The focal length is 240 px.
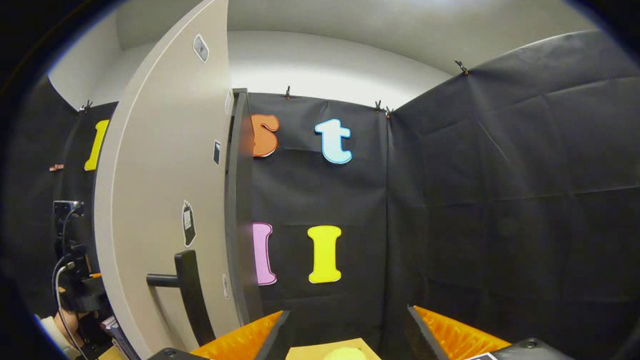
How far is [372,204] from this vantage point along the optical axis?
121.8cm

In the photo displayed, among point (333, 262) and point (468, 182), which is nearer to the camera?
point (468, 182)

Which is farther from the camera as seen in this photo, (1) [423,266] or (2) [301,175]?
(2) [301,175]

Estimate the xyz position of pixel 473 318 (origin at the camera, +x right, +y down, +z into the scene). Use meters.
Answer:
(0.535, 0.539, 0.531)

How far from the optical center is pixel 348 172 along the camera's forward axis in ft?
4.057

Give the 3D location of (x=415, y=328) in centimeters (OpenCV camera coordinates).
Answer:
(5.4, 9.6, 9.8)

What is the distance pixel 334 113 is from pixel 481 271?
3.879 ft

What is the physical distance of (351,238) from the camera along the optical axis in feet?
3.745

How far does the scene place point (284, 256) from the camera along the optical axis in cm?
102.0

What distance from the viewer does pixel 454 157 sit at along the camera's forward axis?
31.79 inches

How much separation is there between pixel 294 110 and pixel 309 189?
0.513 metres

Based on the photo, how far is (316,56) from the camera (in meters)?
1.479

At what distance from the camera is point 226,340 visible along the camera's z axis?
86 mm

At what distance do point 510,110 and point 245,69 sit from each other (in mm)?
1432

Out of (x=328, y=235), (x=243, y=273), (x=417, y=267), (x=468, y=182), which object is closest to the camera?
(x=243, y=273)

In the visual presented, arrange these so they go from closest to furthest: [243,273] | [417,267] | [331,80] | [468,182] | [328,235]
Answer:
[243,273], [468,182], [417,267], [328,235], [331,80]

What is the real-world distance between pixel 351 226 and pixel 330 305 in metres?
0.492

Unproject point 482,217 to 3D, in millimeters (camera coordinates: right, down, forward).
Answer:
(555, 130, 637)

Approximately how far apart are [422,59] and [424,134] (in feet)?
4.799

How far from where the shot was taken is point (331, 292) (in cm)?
103.5

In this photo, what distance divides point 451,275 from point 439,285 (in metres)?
0.085

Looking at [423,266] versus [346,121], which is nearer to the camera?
[423,266]

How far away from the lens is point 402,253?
103.2 centimetres
